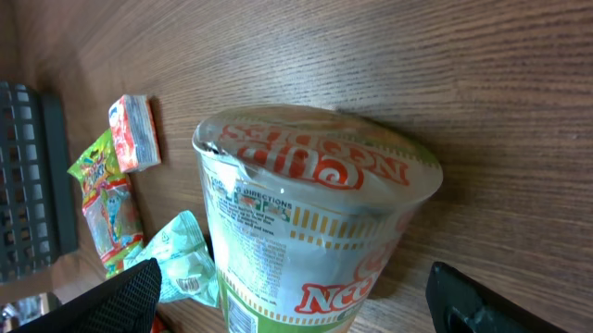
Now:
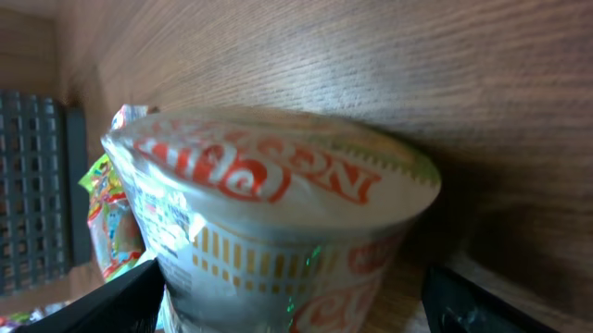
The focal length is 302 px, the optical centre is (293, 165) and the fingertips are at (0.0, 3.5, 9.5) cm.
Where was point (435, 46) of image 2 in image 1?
[423, 55]
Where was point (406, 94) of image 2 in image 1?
[399, 91]
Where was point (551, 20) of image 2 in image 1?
[505, 42]
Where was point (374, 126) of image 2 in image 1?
[374, 117]
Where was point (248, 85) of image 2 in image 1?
[256, 79]
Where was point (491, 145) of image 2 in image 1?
[463, 131]
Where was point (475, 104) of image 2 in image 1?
[452, 101]
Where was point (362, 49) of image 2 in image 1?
[363, 53]
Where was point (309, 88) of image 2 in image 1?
[315, 83]
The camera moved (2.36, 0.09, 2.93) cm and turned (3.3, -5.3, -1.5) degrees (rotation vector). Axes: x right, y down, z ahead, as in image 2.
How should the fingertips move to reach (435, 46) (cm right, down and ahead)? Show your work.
Same point in image 1: (423, 55)
Lens distortion: small
With the camera's turn undone = (423, 55) rotated by (-3.3, 5.3, 1.5) degrees = (457, 74)
Parallax in y = 74 - 46 = 28 px
Pixels from centre = 74 - 165 = -91 px
Depth = (focal length * move down - pixels from centre * move ahead) / parallax = (302 * 0.09 - (-91) * 2.93) / 28 = (27.18 - (-266.63)) / 28 = 293.81 / 28 = 10.5 cm
Right of the camera = (x - centre x) * depth / focal length = (435 - 293) * 10.5 / 302 = 4.9 cm
Down from the camera = (y - centre y) * depth / focal length = (46 - 165) * 10.5 / 302 = -4.1 cm
From the fingertips = (right, down, depth) - fingertips = (4.9, -4.1, 10.5) - (0.0, 3.5, 9.5) = (4.9, -7.6, 1.0) cm
Between the fingers? no
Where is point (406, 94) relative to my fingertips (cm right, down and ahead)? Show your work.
Same point in image 1: (399, 91)
Lens distortion: small
With the camera's turn undone = (399, 91) rotated by (-3.3, 5.3, 1.5) degrees = (432, 110)
Parallax in x = 432 - 406 = 26 px
Pixels from centre = 432 - 293 = 139 px
Depth = (focal length * move right - pixels from centre * move ahead) / parallax = (302 * 2.36 - 139 * 2.93) / 26 = (712.72 - 407.27) / 26 = 305.45 / 26 = 11.7 cm
Right of the camera = (x - centre x) * depth / focal length = (406 - 293) * 11.7 / 302 = 4.4 cm
Down from the camera = (y - centre y) * depth / focal length = (94 - 165) * 11.7 / 302 = -2.8 cm
From the fingertips = (right, down, depth) - fingertips = (4.4, -2.8, 11.7) - (0.0, 3.5, 9.5) = (4.4, -6.3, 2.2) cm
Between the fingers? no
